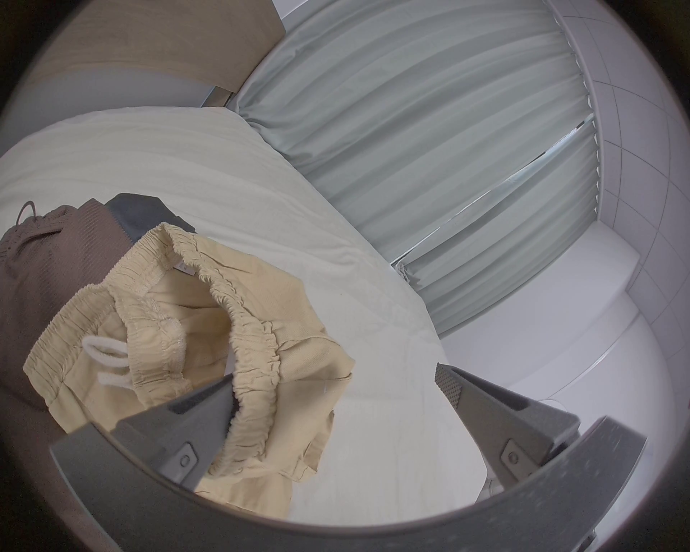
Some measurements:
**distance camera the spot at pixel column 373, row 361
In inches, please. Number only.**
16.9

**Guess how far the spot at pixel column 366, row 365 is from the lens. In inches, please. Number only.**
15.6

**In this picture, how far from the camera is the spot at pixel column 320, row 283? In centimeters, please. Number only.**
45.0

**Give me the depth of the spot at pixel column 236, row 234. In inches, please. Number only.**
12.0

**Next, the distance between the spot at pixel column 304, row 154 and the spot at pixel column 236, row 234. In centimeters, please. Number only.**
76.7

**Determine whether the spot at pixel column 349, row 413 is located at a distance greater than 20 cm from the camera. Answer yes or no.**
yes

